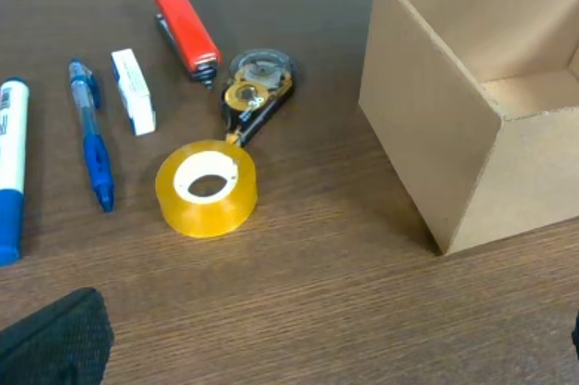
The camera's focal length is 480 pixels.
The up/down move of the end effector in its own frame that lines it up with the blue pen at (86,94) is 0.038m down.
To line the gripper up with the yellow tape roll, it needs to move 0.074m to the left.
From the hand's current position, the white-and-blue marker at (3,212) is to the left.
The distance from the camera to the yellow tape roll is 0.251m.
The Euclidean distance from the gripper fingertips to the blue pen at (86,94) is 0.285m.
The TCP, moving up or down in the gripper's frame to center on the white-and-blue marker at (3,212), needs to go 0.067m down.
